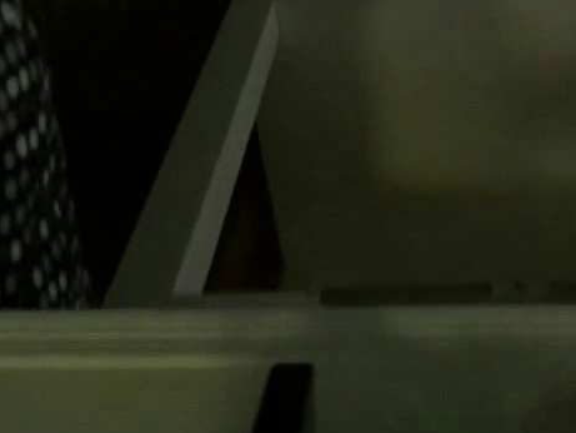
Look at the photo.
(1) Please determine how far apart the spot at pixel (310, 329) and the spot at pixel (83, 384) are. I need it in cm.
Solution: It's about 4.5 cm.
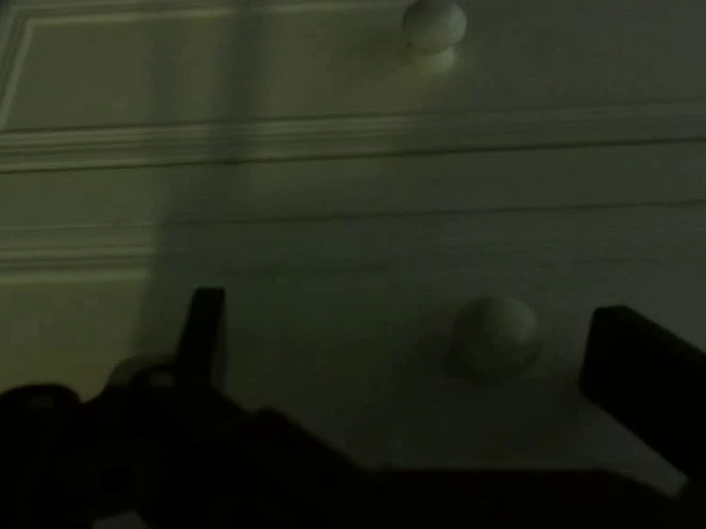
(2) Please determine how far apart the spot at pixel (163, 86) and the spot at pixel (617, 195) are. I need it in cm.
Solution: It's about 14.2 cm.
